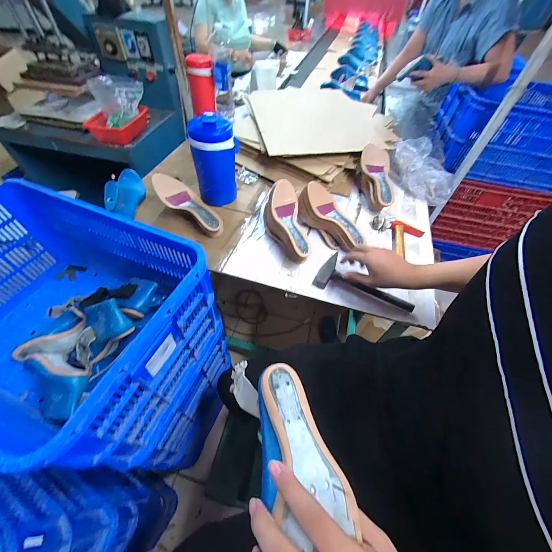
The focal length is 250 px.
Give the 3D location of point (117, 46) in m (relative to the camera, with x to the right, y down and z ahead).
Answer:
(-0.674, -0.978, 1.080)

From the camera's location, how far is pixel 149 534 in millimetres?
891

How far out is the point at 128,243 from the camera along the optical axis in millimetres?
637

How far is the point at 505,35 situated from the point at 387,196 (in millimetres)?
1002

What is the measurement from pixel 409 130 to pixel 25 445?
1.75 metres

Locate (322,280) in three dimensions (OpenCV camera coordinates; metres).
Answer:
(0.117, 0.012, 0.642)

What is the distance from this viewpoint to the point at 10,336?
72.1cm

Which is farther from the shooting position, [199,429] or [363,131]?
[363,131]

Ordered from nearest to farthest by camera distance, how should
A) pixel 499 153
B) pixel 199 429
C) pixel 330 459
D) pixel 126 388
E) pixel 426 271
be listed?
pixel 330 459 → pixel 126 388 → pixel 426 271 → pixel 199 429 → pixel 499 153

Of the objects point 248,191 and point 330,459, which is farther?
point 248,191

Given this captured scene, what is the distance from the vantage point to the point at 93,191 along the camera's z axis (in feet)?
4.35

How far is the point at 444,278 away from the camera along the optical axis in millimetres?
497

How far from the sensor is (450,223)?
1.42m

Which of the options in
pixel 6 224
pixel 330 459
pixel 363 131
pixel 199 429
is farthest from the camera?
pixel 363 131

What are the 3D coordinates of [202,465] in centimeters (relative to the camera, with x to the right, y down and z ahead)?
(-29.9, 77.5, 103.9)

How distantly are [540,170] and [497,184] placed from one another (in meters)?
0.16

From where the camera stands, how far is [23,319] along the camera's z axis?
0.76 meters

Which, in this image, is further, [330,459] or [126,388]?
[126,388]

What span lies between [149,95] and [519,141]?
163.6 cm

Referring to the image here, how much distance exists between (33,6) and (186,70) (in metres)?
0.53

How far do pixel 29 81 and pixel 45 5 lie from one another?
264mm

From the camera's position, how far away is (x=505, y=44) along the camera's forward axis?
105.8cm

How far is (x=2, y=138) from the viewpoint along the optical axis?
1057 millimetres
